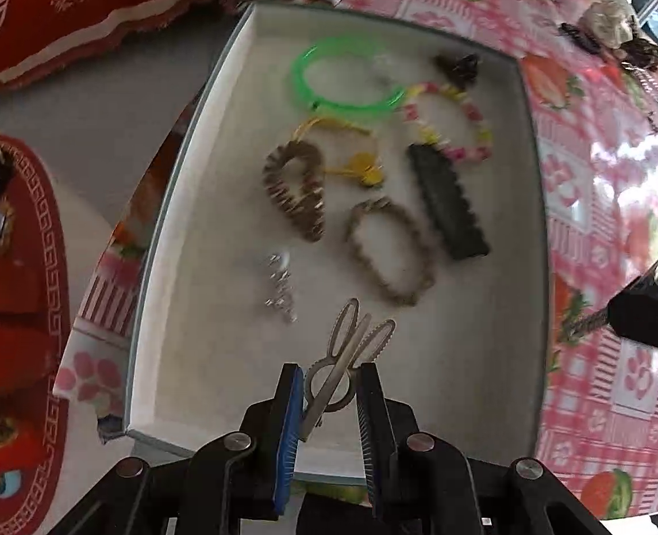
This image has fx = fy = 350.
**is the metal hair clip at (346, 350) behind the white tray at (223, 80) depth-wise
a) No
b) Yes**
a

**Estimate depth: the spot at (618, 164).
a) 11.5 centimetres
b) 24.8 centimetres
c) 5.3 centimetres
d) 53.8 centimetres**
b

**The spot at (316, 118) is how far from the camera?
a) 20.8 centimetres
b) 13.7 centimetres**
a

**Which object has the greater depth, the spot at (247, 309) or the spot at (433, 100)?
a) the spot at (247, 309)
b) the spot at (433, 100)**
b

**I wonder if the spot at (116, 377) is further away from the camera than the spot at (514, 243).
a) No
b) Yes**
a

**What is the depth value of the spot at (586, 382)?
a) 19.7 centimetres
b) 12.8 centimetres
c) 30.4 centimetres
d) 46.9 centimetres**
a

